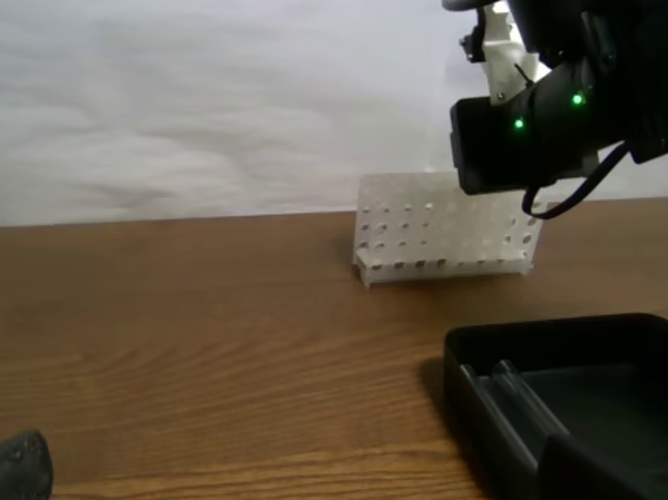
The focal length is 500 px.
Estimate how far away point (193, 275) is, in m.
0.496
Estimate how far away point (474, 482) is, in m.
0.296
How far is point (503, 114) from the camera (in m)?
0.346
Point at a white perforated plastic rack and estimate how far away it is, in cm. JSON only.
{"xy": [432, 232], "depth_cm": 47.2}
